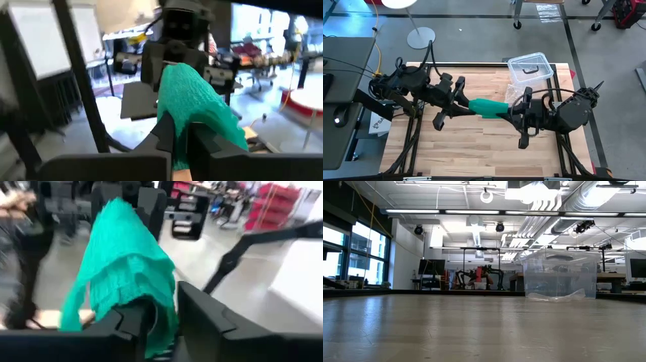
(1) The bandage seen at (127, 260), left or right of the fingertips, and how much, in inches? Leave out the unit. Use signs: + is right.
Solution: -0.7
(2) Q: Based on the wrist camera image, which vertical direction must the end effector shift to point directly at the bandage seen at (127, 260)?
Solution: up
